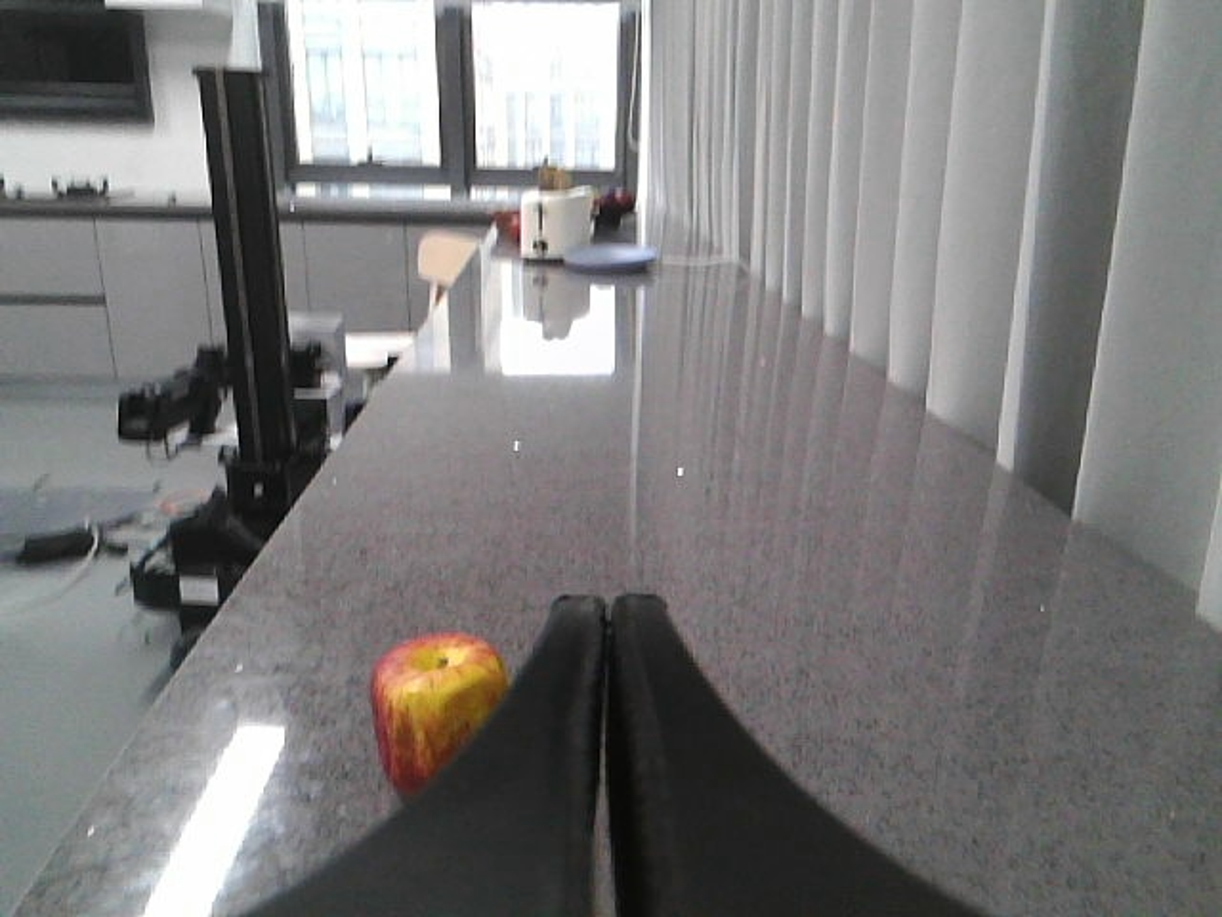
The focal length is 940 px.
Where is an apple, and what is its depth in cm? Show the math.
Position in the image: (434, 688)
Edges: (379, 744), (481, 642)
Size in pixels = sqrt((481 - 379)^2 + (744 - 642)^2) = 144 px
Real size ≈ 6.5 cm
Depth = focal length * real size / size in pixels = 940 * 6.5 / 144 = 42.4 cm
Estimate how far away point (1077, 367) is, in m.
0.796
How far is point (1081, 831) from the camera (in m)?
0.425
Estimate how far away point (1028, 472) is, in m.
0.838
